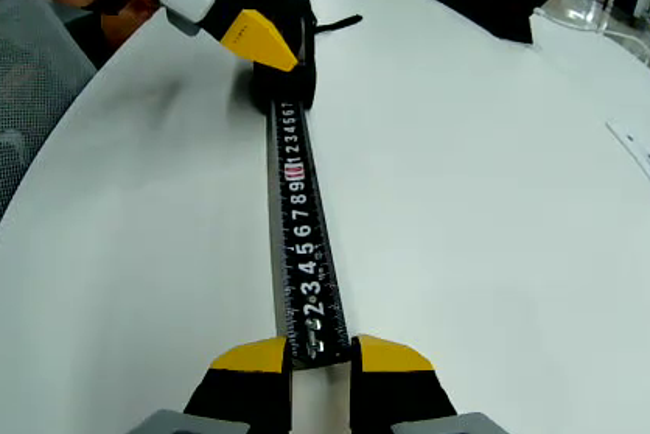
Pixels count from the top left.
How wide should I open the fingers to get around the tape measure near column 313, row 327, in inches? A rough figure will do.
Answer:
1
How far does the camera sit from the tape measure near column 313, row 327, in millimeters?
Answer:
113
